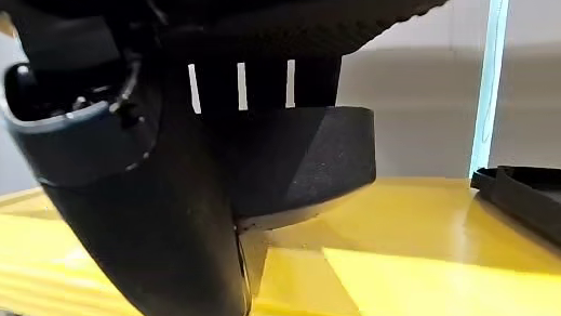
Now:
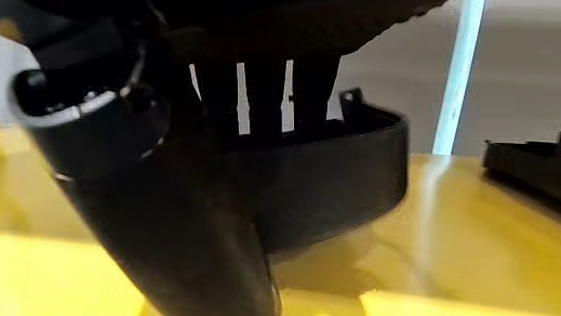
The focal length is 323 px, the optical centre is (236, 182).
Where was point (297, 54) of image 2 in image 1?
on the gripper
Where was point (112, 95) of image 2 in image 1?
on the gripper
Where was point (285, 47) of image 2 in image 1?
on the gripper
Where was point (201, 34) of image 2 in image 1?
on the gripper
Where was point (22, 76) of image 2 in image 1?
on the gripper
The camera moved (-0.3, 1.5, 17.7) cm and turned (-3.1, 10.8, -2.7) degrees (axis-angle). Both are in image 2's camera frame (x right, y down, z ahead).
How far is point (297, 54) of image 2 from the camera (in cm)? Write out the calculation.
Same point in image 1: it moves with the camera, so can't triangulate
Depth by eye ≈ 6.6 cm
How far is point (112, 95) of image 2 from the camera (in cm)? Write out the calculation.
Same point in image 1: it moves with the camera, so can't triangulate
Depth by eye ≈ 4.7 cm
